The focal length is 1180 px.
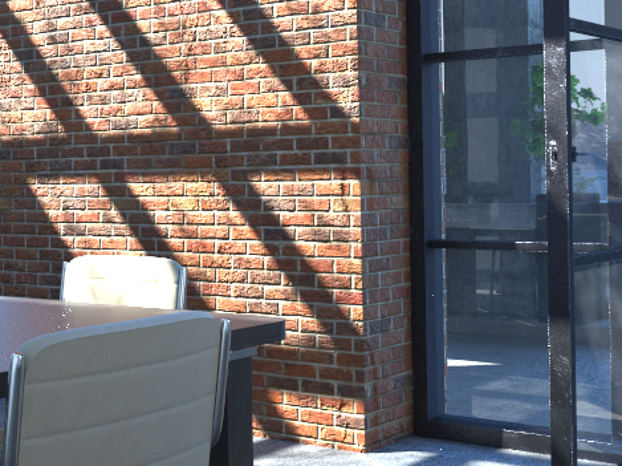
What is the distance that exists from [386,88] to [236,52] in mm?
720

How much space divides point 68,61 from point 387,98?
5.93 ft

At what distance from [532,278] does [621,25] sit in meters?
1.14

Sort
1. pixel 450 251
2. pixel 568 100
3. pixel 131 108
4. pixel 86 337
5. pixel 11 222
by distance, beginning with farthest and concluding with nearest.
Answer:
1. pixel 11 222
2. pixel 131 108
3. pixel 450 251
4. pixel 568 100
5. pixel 86 337

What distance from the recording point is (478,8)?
5.13 m

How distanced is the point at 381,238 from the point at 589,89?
1204 mm

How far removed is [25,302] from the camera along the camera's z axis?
354cm

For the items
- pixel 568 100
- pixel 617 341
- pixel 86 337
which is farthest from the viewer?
pixel 617 341

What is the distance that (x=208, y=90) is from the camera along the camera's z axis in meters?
5.42

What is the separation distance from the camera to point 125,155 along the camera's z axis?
5.75 meters

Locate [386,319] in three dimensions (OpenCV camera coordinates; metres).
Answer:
(0.33, 0.37, 5.14)

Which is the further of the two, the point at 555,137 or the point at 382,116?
the point at 382,116

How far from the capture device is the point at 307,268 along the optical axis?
5146 millimetres

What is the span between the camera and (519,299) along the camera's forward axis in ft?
16.7

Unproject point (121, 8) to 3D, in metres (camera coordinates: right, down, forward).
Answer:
(-0.93, -1.10, 5.72)

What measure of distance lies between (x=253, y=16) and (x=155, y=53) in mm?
616

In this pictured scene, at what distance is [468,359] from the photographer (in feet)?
17.2

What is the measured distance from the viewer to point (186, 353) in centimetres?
223

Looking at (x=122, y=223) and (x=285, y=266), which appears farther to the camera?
(x=122, y=223)

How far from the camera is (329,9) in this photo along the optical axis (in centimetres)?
501

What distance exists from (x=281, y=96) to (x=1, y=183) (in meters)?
1.94

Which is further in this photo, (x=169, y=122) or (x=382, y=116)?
(x=169, y=122)

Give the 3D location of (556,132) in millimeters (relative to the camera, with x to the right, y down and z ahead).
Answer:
(842, -348, 4059)
